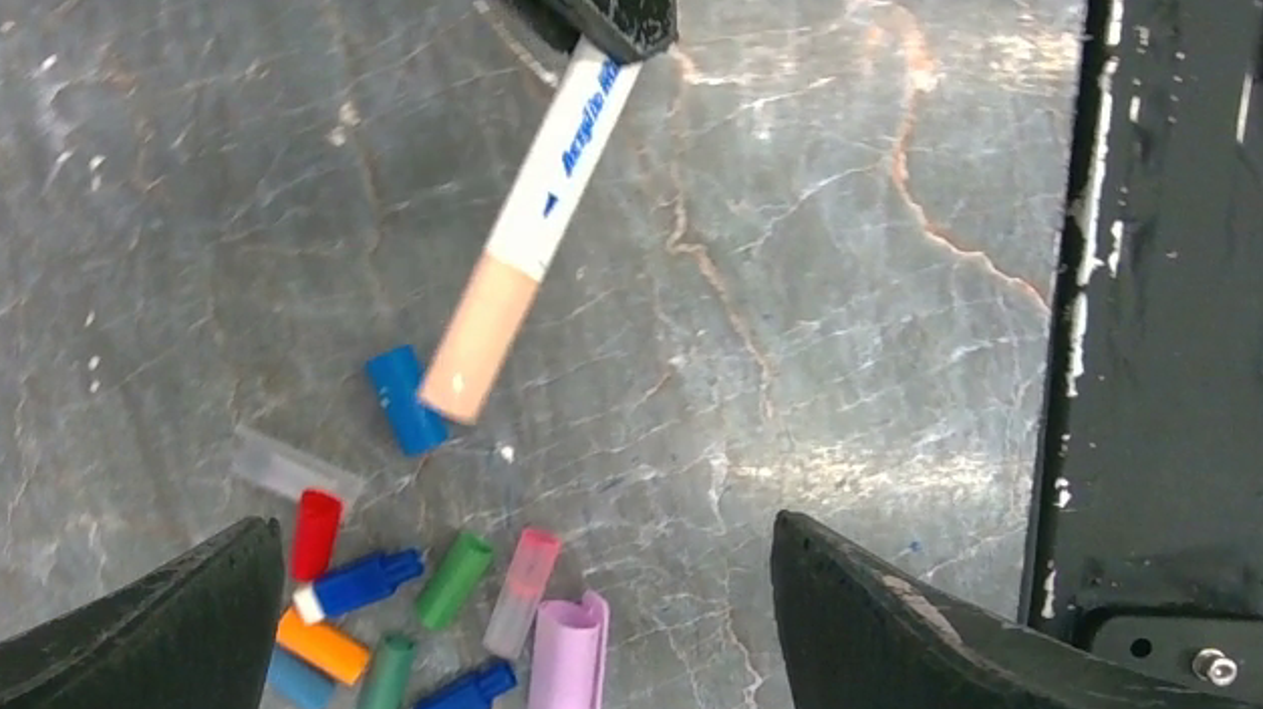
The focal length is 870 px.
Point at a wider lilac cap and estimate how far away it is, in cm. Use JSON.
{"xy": [567, 695], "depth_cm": 25.8}
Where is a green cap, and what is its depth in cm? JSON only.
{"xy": [460, 575], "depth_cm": 26.5}
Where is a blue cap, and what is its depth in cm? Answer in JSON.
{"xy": [393, 369], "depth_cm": 25.3}
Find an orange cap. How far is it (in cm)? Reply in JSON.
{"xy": [323, 645], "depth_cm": 27.2}
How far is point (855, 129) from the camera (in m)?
0.249
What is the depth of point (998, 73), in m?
0.245
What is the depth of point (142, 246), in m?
0.264
